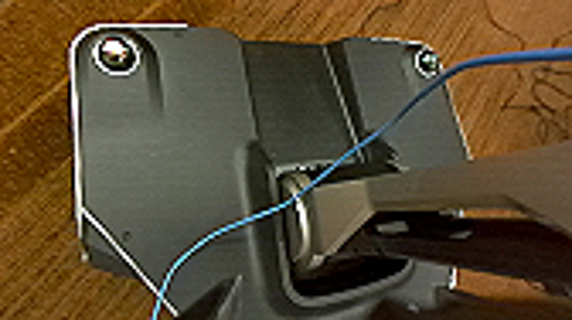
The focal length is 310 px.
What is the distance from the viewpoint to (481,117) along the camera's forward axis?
3.409ft

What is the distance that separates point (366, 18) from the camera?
91.8 centimetres

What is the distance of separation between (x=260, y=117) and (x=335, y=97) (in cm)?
15.3

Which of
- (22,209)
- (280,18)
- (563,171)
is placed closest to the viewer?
(563,171)

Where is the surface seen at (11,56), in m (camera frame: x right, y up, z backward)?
(-0.531, 0.202, -0.598)

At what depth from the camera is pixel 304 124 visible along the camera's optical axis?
0.508 m

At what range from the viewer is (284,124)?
493mm

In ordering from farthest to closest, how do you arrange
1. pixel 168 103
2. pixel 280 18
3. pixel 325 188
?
1. pixel 280 18
2. pixel 168 103
3. pixel 325 188

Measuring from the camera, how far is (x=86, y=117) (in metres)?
0.372

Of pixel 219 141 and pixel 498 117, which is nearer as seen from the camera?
pixel 219 141

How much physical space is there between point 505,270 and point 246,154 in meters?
0.310

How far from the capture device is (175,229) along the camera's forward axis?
37.3 cm

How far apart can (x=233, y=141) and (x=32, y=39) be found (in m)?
0.513

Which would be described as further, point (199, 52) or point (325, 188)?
point (199, 52)

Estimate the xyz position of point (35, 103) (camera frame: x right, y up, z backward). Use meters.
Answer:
(-0.486, 0.110, -0.600)

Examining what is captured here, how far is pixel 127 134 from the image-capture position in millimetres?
384

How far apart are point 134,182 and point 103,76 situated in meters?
0.139

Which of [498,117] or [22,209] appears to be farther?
[498,117]

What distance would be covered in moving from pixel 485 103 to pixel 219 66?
0.983m

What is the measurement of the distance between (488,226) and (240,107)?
0.327 metres

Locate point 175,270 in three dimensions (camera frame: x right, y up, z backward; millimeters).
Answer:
(-128, -128, -359)

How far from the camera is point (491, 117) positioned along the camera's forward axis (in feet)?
3.456

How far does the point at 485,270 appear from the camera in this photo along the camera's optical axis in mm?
197
